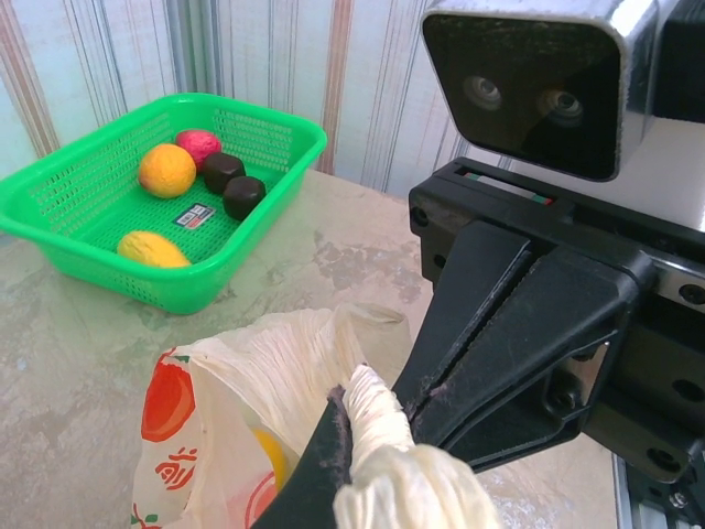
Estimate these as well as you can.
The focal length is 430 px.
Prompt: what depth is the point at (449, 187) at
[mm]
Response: 133

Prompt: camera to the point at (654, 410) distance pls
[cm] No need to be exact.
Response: 12

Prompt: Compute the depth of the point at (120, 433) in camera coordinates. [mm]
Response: 365

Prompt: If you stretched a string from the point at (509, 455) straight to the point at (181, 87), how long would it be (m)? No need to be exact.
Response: 0.80

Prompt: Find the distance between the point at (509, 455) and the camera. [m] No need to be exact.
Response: 0.12

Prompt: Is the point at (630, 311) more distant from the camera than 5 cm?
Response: yes

